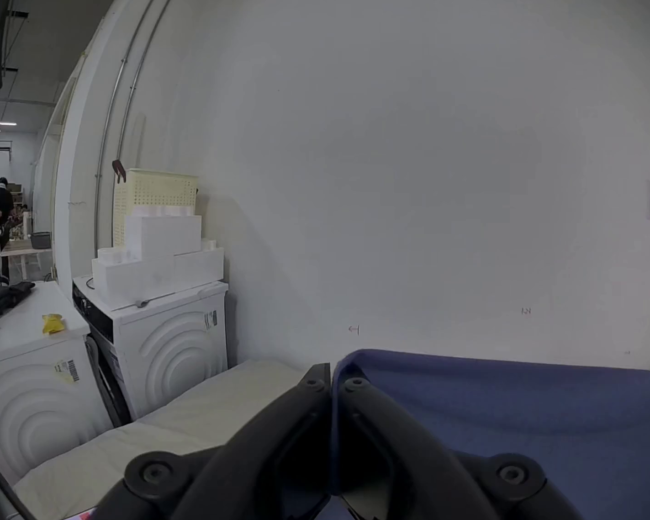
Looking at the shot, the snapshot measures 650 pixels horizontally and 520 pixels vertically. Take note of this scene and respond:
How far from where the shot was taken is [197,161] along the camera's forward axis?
1.323m

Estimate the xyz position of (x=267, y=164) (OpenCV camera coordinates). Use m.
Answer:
(-0.266, -0.436, 1.114)

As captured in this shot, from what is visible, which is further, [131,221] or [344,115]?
[344,115]

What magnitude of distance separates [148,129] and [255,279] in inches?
50.08

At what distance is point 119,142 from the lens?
1158mm

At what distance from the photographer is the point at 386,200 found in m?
0.911

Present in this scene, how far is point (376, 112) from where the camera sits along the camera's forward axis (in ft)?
2.891

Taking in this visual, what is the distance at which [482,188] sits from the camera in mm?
761

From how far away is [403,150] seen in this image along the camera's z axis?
2.825ft

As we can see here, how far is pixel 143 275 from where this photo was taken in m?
0.779

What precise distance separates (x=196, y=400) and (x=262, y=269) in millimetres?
643

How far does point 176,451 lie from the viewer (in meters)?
0.535

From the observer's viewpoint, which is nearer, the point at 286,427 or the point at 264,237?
the point at 286,427

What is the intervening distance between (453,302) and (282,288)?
716 mm

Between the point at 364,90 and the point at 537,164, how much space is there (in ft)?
2.362

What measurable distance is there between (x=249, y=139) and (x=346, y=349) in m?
1.075

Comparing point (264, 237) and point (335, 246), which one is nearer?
point (335, 246)

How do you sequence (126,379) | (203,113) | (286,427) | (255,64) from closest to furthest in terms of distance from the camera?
(286,427) < (126,379) < (255,64) < (203,113)

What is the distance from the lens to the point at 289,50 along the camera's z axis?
3.276 ft

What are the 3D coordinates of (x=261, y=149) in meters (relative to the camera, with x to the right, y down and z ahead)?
(-0.301, -0.515, 1.120)

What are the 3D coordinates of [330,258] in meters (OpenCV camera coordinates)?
(0.022, -0.006, 1.033)

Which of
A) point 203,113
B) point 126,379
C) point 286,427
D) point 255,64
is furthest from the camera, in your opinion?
point 203,113

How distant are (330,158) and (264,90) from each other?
1.793ft
